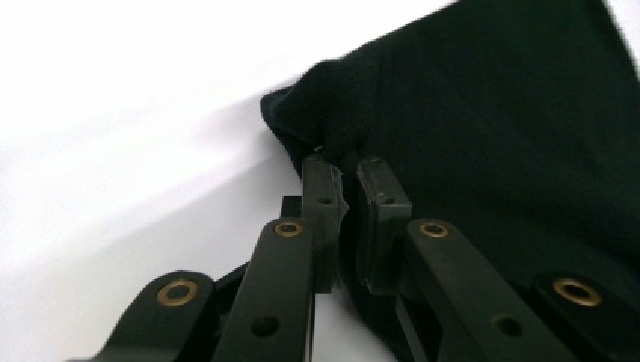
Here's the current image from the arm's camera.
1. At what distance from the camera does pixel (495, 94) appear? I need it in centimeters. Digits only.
17.1
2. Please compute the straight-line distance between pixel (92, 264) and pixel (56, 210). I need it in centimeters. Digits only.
2.3
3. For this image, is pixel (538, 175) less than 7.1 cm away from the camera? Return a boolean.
false
